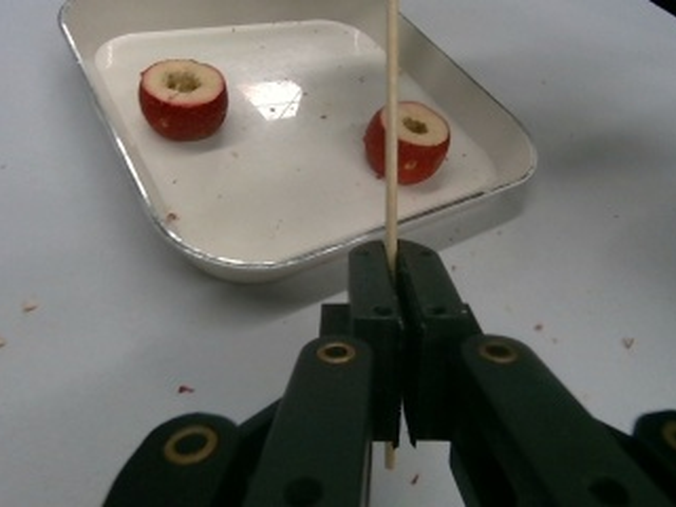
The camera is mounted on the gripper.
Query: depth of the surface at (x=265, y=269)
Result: The depth is 12.0 centimeters.
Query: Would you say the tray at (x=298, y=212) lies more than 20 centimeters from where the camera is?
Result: Nope
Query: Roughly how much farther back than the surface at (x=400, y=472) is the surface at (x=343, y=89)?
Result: Roughly 9.2 centimeters farther from the camera.
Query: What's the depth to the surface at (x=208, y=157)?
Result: About 16.1 centimeters from the camera.
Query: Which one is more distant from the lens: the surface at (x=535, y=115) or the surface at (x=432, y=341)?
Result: The more distant is the surface at (x=535, y=115).
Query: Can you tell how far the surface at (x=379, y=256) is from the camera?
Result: 9.6 centimeters, roughly.
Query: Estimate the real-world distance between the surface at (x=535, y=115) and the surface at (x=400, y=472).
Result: About 19.7 centimeters, straight-line.
